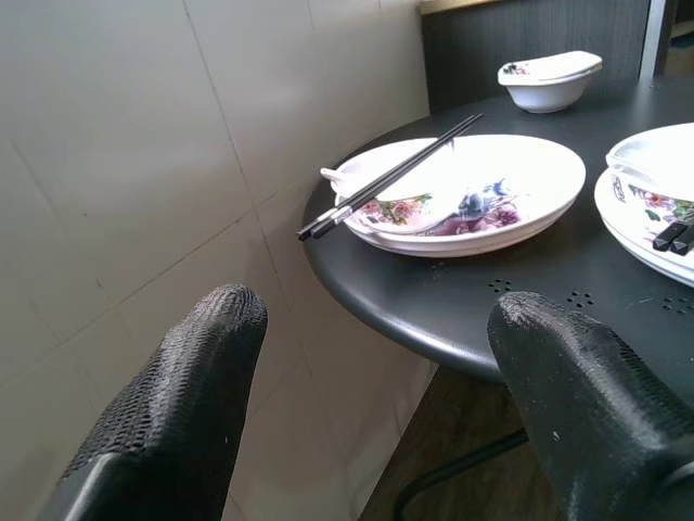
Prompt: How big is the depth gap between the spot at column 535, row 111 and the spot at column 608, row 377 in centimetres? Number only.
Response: 56.6

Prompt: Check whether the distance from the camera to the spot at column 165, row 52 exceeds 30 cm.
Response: yes

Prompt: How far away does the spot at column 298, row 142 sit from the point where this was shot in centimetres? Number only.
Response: 56.6

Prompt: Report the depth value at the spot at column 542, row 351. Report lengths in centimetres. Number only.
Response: 8.1

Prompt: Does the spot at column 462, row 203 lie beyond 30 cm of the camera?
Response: yes

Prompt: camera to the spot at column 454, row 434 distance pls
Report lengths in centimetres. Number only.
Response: 94.5

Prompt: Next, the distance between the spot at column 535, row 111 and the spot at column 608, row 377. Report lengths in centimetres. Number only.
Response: 65.2

